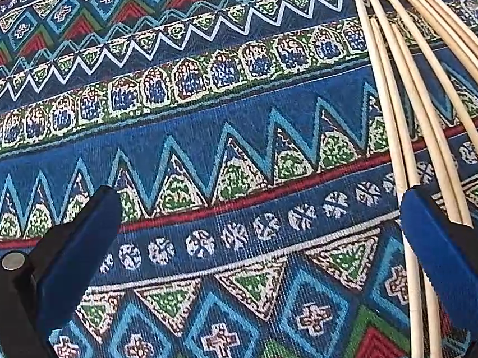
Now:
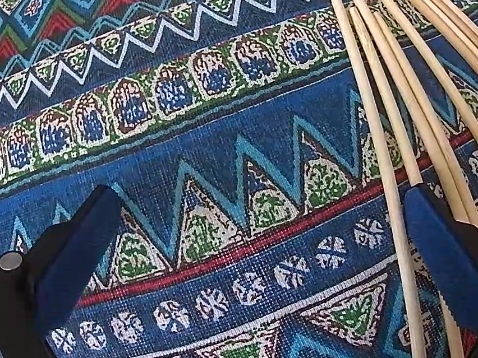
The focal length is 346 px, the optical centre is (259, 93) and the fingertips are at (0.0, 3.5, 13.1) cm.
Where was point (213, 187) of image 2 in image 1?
[248, 144]
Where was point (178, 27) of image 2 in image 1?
[232, 23]
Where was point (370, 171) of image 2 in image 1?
[374, 145]
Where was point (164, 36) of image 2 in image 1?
[220, 29]
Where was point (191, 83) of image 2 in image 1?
[239, 66]
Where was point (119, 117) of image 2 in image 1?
[180, 87]
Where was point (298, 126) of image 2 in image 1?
[320, 106]
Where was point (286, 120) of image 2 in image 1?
[311, 100]
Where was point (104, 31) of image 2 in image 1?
[171, 20]
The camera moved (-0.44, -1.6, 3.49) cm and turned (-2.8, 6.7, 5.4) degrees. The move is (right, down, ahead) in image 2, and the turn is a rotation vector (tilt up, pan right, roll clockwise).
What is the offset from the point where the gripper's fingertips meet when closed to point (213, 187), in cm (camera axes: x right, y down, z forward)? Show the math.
Same point in image 1: (248, 144)
Lens distortion: small
Corrected for the turn = (248, 144) rotated by (2.8, -6.7, -5.4) degrees = (212, 130)
Parallax in y = 130 - 187 = -57 px
Pixels from centre = 130 - 93 = 37 px
Depth = (focal length * move down - pixels from centre * move ahead) / parallax = (346 * (-1.6) - 37 * 3.49) / (-57) = (-553.6 - 129.13) / (-57) = -682.73 / (-57) = 12.0 cm
Right of the camera = (x - centre x) * depth / focal length = (213 - 259) * 12.0 / 346 = -1.6 cm
Down from the camera = (y - centre y) * depth / focal length = (187 - 93) * 12.0 / 346 = 3.3 cm
Offset = (right, down, depth) - fingertips = (-1.6, 3.3, 12.0) - (0.0, 3.5, 13.1) = (-1.6, -0.2, -1.1) cm
If I closed now, would that point be between the fingertips? yes
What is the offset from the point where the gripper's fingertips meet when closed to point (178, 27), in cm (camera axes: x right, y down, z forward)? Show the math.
Same point in image 1: (232, 23)
Lens distortion: small
Corrected for the turn = (232, 23) rotated by (2.8, -6.7, -5.4) degrees = (183, 9)
Parallax in y = 9 - 27 = -18 px
Pixels from centre = 9 - 93 = -84 px
Depth = (focal length * move down - pixels from centre * move ahead) / parallax = (346 * (-1.6) - (-84) * 3.49) / (-18) = (-553.6 - (-293.16)) / (-18) = -260.44 / (-18) = 14.5 cm
Right of the camera = (x - centre x) * depth / focal length = (178 - 259) * 14.5 / 346 = -3.4 cm
Down from the camera = (y - centre y) * depth / focal length = (27 - 93) * 14.5 / 346 = -2.8 cm
Offset = (right, down, depth) - fingertips = (-3.4, -2.8, 14.5) - (0.0, 3.5, 13.1) = (-3.4, -6.3, 1.4) cm
If I closed now, would that point be between the fingertips? no
